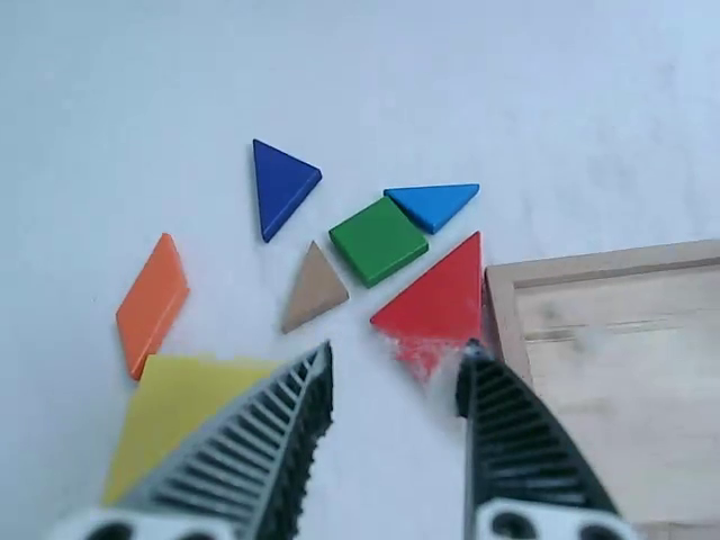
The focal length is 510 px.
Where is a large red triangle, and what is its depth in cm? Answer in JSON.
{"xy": [431, 320], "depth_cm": 21.6}
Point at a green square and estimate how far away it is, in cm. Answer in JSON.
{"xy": [378, 241], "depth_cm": 22.7}
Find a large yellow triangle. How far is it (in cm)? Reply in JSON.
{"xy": [181, 390], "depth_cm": 21.4}
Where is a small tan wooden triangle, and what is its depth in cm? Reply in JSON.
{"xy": [318, 291], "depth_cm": 22.5}
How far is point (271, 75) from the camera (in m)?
0.30
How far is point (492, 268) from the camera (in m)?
0.22
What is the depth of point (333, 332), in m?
0.22
